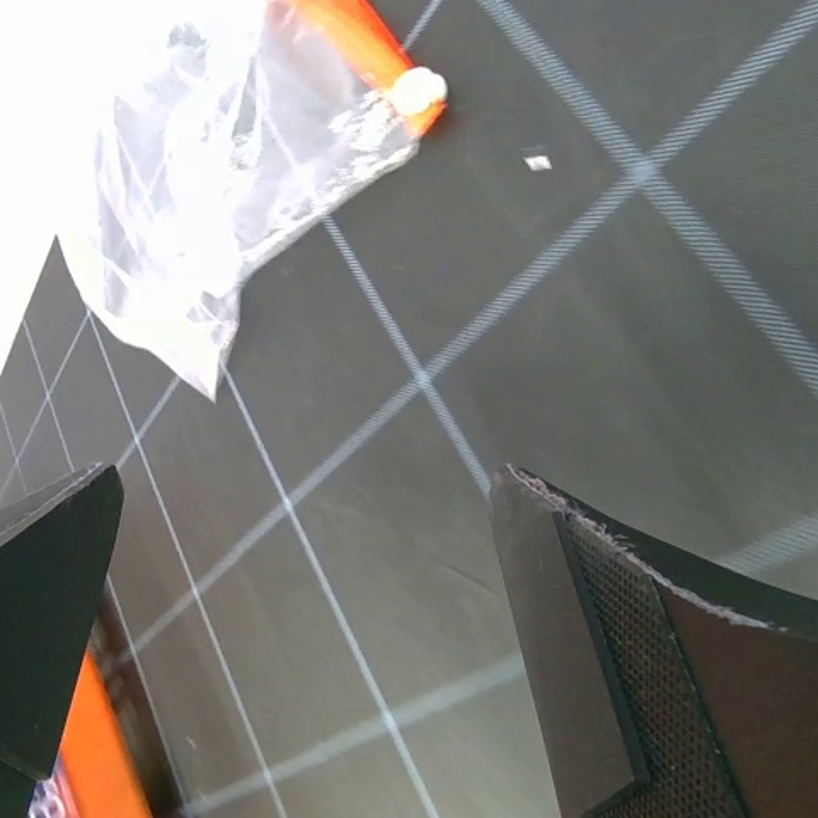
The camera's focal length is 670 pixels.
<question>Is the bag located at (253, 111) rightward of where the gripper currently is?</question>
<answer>no</answer>
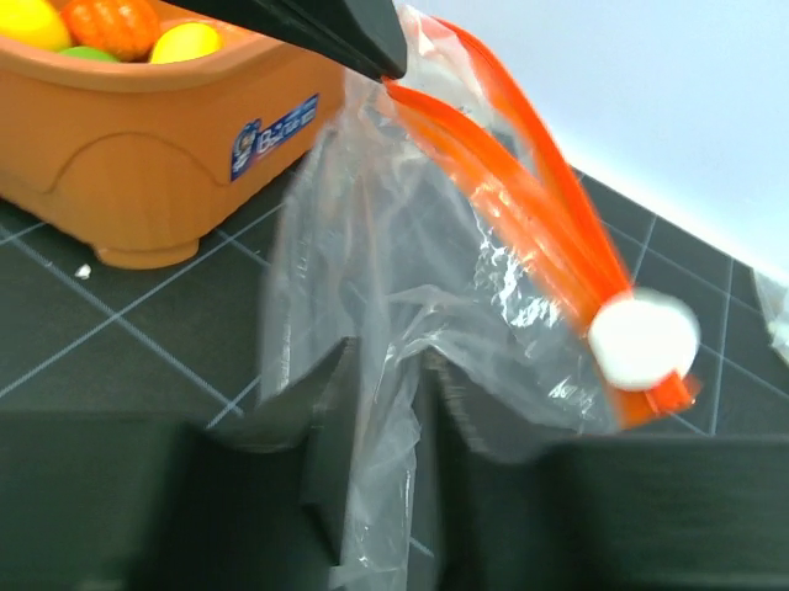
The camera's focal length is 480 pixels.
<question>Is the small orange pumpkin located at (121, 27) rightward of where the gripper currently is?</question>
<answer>no</answer>
